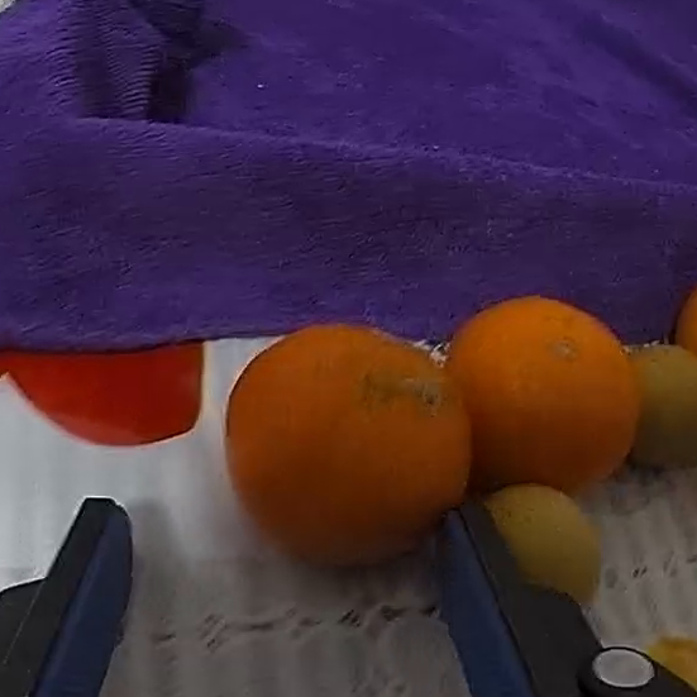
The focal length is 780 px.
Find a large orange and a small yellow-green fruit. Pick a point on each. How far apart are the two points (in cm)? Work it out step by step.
Large orange: pixel (345, 444), depth ~ 11.2 cm
Small yellow-green fruit: pixel (545, 539), depth ~ 11.9 cm
Offset across the image ~ 3.8 cm
Depth offset = 11.9 - 11.2 = 0.7 cm
Total distance = sqrt(offset across the image**2 + depth offset**2) = sqrt(3.8**2 + 0.7**2) = 3.9 cm
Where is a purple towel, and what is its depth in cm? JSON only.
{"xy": [375, 115], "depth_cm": 21.2}
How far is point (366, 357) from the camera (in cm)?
12.1
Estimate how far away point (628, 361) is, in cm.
14.2
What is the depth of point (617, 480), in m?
0.155
